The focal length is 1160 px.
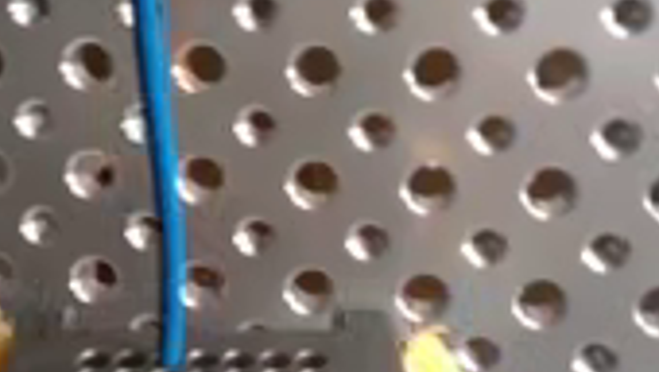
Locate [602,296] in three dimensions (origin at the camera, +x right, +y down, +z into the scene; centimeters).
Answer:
(4.7, 1.9, 21.1)

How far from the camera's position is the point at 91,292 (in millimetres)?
215

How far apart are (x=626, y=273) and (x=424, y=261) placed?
3.4 centimetres

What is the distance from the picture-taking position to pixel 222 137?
0.206m

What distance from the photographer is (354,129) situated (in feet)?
0.680

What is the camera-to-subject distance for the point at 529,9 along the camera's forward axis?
0.200m

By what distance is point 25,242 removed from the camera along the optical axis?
21.2cm

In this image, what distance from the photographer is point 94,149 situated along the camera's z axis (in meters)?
0.208

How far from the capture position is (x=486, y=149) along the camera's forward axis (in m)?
0.206

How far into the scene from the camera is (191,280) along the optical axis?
0.216 m

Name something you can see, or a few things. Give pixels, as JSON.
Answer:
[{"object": "blue cable", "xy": [153, 13]}]

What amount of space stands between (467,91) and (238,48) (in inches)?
1.56

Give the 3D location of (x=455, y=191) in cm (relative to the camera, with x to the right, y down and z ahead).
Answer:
(2.2, 0.1, 20.8)

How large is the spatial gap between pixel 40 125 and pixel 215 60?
1.36 inches

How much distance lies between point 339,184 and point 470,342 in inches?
1.53
